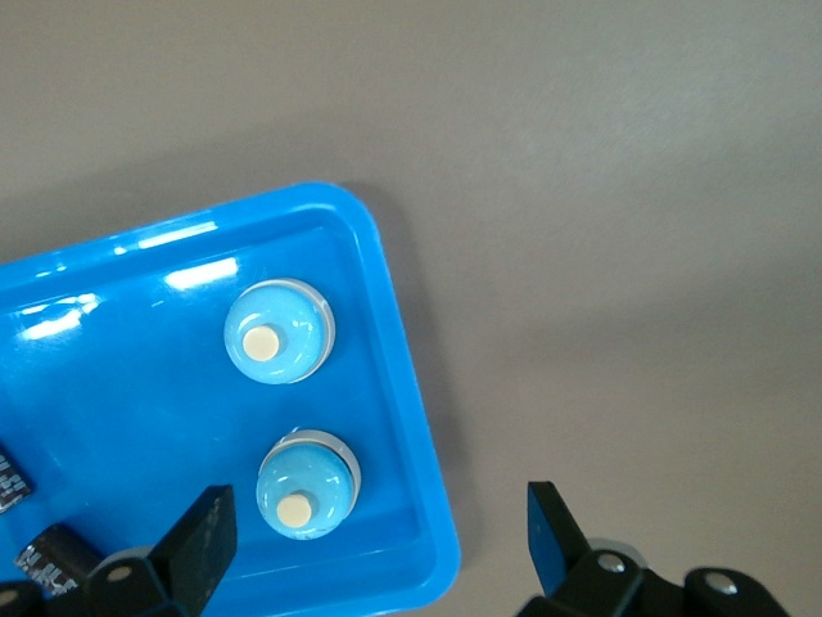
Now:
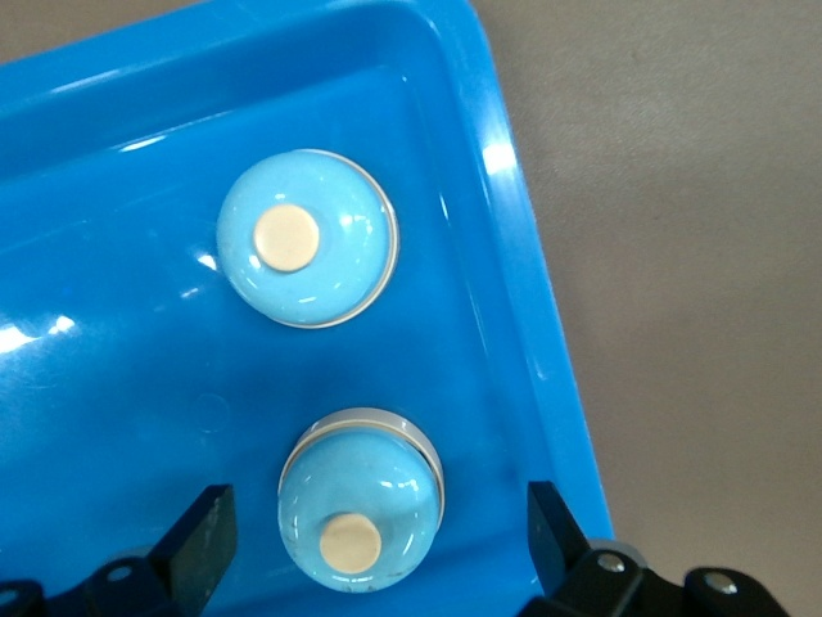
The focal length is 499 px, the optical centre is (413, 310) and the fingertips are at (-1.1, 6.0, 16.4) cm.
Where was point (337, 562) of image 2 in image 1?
[286, 521]
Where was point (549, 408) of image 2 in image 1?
[411, 439]
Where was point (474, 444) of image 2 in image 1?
[379, 453]
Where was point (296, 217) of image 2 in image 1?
[265, 332]
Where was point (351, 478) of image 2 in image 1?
[298, 473]
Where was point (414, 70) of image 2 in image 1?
[341, 232]
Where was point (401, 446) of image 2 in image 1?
[328, 455]
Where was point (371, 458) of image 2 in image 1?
[310, 462]
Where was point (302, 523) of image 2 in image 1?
[269, 498]
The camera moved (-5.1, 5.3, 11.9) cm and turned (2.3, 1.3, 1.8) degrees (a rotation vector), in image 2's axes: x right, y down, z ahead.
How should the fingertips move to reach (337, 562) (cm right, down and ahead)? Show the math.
Same point in image 1: (286, 521)
Lens distortion: small
Without the rotation = (286, 521) rotated by (-2.3, -1.3, -1.8) degrees = (279, 551)
Disparity in x = 279 - 337 = -58 px
Pixels from centre = 279 - 413 = -134 px
Depth = (focal length × move right - pixels from centre × move ahead) / disparity = (499 × (-5.1) - (-134) × 11.9) / (-58) = (-2544.9 - (-1594.6)) / (-58) = -950.3 / (-58) = 16.4 cm
Right of the camera = (x - centre x) × depth / focal length = (337 - 413) × 16.4 / 499 = -2.5 cm
Down from the camera = (y - centre y) × depth / focal length = (562 - 310) × 16.4 / 499 = 8.3 cm
From the fingertips = (right, down, depth) - fingertips = (-2.5, 8.3, 16.4) - (-1.1, 6.0, 16.4) = (-1.4, 2.3, 0.0) cm
Would the fingertips close on that exact spot? no
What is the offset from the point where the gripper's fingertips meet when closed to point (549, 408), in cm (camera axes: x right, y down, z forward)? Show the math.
Same point in image 1: (411, 439)
Lens distortion: small
Without the rotation = (411, 439) rotated by (-2.3, -1.3, -1.8) degrees = (404, 461)
Disparity in x = 404 - 549 = -145 px
Pixels from centre = 404 - 413 = -9 px
Depth = (focal length × move right - pixels from centre × move ahead) / disparity = (499 × (-5.1) - (-9) × 11.9) / (-145) = (-2544.9 - (-107.1)) / (-145) = -2437.8 / (-145) = 16.8 cm
Right of the camera = (x - centre x) × depth / focal length = (549 - 413) × 16.8 / 499 = 4.6 cm
Down from the camera = (y - centre y) × depth / focal length = (408 - 310) × 16.8 / 499 = 3.3 cm
From the fingertips = (right, down, depth) - fingertips = (4.6, 3.3, 16.8) - (-1.1, 6.0, 16.4) = (5.7, -2.7, 0.4) cm
Would the fingertips close on that exact spot? no
